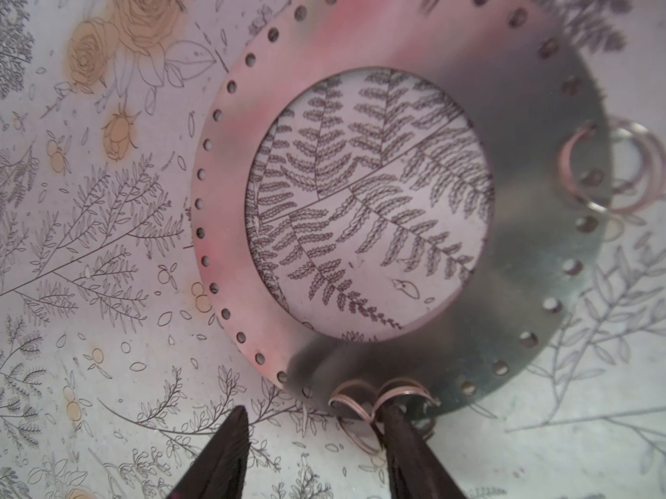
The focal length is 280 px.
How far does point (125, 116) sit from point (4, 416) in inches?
8.27

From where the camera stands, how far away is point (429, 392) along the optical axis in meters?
0.10

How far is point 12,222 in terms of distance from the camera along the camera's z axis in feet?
0.50

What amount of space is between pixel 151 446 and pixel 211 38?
18.0 centimetres

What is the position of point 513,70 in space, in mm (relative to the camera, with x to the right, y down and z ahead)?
(52, -48, 86)

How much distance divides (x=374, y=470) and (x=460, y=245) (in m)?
0.08

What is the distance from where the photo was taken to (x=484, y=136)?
0.291 feet

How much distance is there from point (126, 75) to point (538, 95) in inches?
6.24

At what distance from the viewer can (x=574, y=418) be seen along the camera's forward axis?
0.09m

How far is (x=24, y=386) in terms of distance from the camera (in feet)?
0.53

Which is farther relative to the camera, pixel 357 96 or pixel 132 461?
pixel 132 461

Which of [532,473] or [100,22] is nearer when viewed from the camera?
[532,473]

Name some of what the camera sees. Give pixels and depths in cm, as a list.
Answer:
- worktop (58,259): 14.4 cm

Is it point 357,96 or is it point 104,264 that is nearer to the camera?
point 357,96

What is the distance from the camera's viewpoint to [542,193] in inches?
3.36

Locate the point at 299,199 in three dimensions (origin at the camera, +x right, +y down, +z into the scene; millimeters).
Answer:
(-13, -17, 105)

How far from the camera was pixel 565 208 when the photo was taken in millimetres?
84

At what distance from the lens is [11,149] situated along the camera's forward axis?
0.15m
